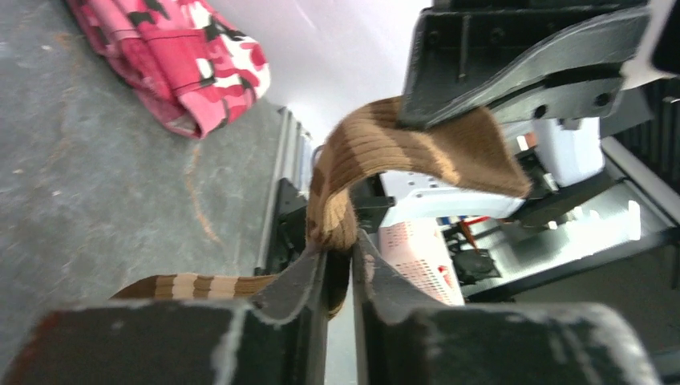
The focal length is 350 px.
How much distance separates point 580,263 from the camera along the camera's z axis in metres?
3.344

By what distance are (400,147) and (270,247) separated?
333 millimetres

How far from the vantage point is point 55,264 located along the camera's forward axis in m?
0.222

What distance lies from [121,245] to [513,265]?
153.15 inches

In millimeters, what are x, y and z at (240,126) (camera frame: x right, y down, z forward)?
(-151, -97, 499)

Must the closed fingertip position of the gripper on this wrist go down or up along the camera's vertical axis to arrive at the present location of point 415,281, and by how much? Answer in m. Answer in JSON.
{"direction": "down", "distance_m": 0.166}

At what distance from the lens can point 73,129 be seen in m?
0.271

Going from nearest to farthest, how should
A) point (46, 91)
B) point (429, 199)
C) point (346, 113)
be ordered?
point (46, 91) → point (429, 199) → point (346, 113)

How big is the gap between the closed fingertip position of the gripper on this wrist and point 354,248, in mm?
20

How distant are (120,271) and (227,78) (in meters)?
0.291

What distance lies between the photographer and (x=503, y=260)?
3640 mm

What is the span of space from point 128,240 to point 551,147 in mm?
431

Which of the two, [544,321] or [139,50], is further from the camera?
[139,50]

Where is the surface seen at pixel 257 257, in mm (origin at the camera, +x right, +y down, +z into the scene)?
(-103, 75, 405)

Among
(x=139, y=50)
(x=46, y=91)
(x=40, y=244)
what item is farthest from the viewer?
(x=139, y=50)

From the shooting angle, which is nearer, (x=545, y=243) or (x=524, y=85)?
(x=524, y=85)

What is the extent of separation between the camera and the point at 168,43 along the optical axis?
0.354 m

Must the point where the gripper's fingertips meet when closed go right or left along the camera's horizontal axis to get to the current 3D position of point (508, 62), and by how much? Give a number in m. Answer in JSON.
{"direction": "right", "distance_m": 0.077}

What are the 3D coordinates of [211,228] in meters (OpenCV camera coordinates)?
(-0.139, 0.037, 0.359)

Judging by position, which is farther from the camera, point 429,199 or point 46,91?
point 429,199

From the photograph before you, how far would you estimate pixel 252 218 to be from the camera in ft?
1.414

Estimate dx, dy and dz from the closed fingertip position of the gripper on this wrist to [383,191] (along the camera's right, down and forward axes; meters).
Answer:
(0.047, -0.021, 0.264)

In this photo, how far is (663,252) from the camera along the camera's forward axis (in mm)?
3129

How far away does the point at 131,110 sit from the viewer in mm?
332

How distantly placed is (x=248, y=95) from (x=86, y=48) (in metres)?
0.204

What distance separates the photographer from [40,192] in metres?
0.232

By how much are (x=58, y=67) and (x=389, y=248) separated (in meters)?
0.613
